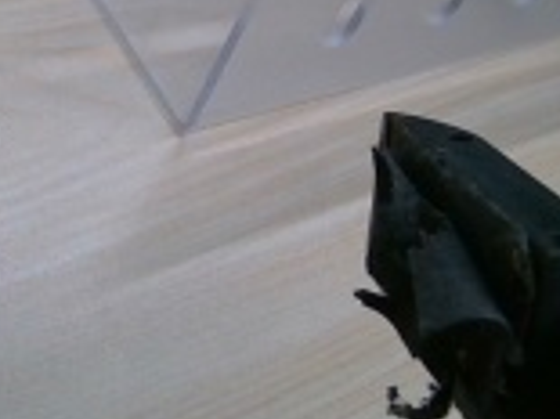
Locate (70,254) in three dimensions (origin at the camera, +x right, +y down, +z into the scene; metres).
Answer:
(-0.047, 0.010, 0.174)

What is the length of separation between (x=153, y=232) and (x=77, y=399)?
0.045 m

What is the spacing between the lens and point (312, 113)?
0.233 metres

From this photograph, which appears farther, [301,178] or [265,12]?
[301,178]

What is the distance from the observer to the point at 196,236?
0.628 feet

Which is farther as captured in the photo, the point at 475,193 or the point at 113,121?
the point at 113,121

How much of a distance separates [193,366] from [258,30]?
0.258 ft

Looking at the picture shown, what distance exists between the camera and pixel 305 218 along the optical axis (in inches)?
8.23

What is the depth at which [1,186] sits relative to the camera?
176 mm

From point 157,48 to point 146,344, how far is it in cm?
9.1

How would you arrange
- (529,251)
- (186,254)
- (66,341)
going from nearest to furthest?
(529,251) → (66,341) → (186,254)

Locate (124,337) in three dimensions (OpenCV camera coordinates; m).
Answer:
(-0.034, 0.028, 0.169)

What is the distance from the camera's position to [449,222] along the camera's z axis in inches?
3.61

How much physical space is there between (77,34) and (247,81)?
0.051 m

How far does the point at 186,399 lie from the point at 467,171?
9.7 centimetres

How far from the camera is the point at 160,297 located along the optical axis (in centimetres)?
17.8

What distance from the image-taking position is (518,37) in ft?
0.927

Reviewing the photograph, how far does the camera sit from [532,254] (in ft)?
0.258

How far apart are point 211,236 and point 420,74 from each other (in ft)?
0.346

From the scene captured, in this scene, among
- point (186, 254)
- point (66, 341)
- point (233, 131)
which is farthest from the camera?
point (233, 131)

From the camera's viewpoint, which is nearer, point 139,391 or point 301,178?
point 139,391

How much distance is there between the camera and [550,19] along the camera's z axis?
0.942 ft

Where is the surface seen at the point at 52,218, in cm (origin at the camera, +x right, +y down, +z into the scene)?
(-5.3, 0.2, 17.7)
